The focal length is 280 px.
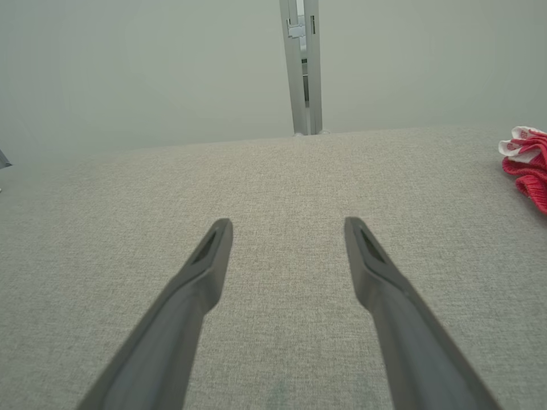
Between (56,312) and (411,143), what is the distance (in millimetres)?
426

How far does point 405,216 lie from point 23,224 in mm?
427

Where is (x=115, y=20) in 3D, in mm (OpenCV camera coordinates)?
(-370, -435, 645)

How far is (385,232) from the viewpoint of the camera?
9.43 inches

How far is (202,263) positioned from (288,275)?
0.141 meters

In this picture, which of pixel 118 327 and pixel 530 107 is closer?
pixel 118 327

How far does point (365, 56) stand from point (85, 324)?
0.708 metres

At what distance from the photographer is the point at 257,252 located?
239 millimetres

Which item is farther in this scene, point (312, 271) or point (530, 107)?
point (530, 107)

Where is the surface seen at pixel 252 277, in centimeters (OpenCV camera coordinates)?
(-1.6, 5.7, 22.1)

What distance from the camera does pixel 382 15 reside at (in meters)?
0.587

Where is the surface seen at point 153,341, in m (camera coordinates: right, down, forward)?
(-0.027, 0.031, 0.062)

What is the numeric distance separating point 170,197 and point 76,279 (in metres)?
0.122

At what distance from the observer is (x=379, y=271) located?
8.1 centimetres

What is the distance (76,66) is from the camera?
2.351 ft

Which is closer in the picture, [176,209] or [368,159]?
[176,209]

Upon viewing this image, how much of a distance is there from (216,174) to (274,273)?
0.589 feet

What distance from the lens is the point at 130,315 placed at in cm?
21.1

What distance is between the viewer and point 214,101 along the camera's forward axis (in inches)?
29.10

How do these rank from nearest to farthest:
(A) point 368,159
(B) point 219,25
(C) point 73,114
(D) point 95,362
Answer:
(D) point 95,362, (A) point 368,159, (B) point 219,25, (C) point 73,114

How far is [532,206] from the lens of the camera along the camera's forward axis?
24.2 cm

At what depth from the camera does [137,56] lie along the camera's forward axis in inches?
27.14

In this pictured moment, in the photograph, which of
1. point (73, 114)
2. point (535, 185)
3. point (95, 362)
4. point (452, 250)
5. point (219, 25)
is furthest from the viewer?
point (73, 114)
